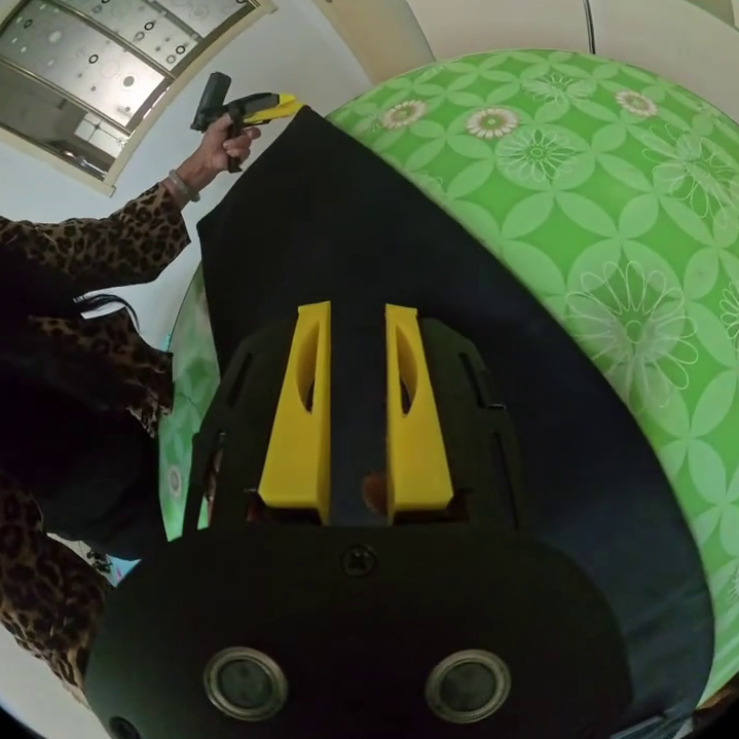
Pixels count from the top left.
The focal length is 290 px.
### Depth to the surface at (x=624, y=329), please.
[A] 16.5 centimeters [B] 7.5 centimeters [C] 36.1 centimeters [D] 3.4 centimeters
[A]

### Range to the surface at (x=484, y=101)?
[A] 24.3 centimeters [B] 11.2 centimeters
[A]

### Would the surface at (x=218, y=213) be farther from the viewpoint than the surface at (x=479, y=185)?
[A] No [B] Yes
[B]

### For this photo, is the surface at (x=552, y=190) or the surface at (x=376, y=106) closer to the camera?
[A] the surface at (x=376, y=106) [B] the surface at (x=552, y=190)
[B]

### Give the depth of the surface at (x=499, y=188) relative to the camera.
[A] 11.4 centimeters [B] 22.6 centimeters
[B]

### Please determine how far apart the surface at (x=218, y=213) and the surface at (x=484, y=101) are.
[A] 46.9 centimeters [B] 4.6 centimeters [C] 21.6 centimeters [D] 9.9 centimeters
[A]

